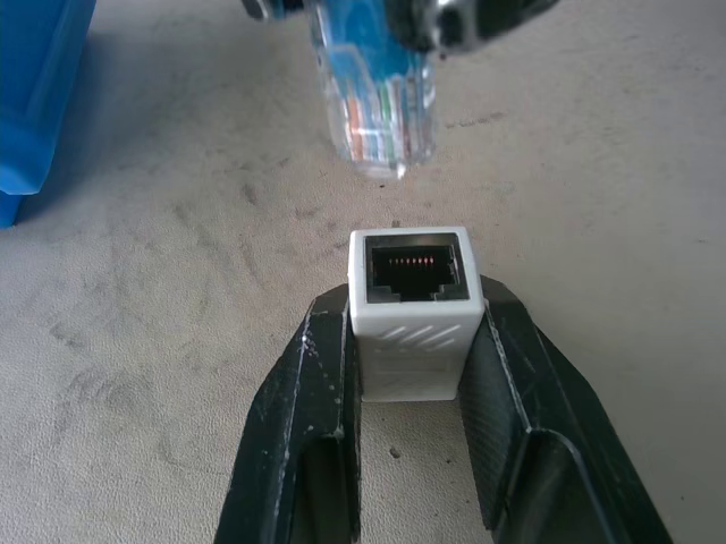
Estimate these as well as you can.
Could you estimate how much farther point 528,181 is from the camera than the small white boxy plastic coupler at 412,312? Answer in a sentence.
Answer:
It's 2.0 in deeper.
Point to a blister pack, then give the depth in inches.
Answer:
I don't see the blister pack anywhere in the frame.
